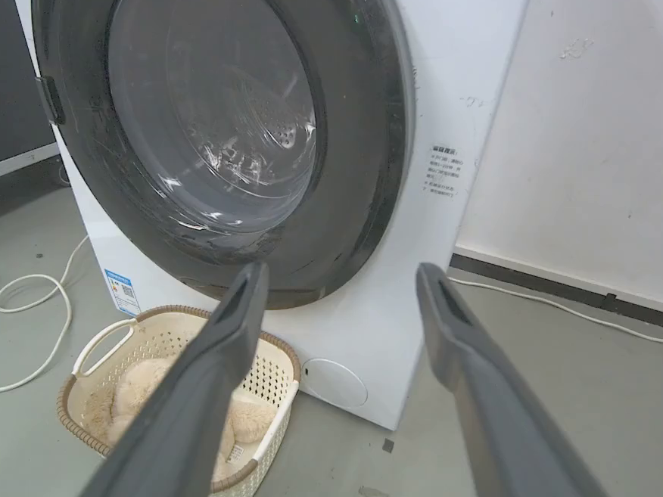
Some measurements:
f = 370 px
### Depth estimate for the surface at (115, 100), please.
Around 480 millimetres.

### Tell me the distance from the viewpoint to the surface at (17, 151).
Roughly 1045 millimetres from the viewpoint.

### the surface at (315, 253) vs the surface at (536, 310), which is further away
Farther: the surface at (536, 310)

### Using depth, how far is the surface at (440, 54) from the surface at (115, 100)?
Just about 416 millimetres.

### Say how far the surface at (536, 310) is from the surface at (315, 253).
approx 725 millimetres

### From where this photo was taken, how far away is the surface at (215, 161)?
The camera is 504 millimetres from the surface at (215, 161).

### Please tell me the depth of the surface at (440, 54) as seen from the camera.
Estimated at 298 millimetres.

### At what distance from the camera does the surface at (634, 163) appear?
It's about 722 millimetres away.

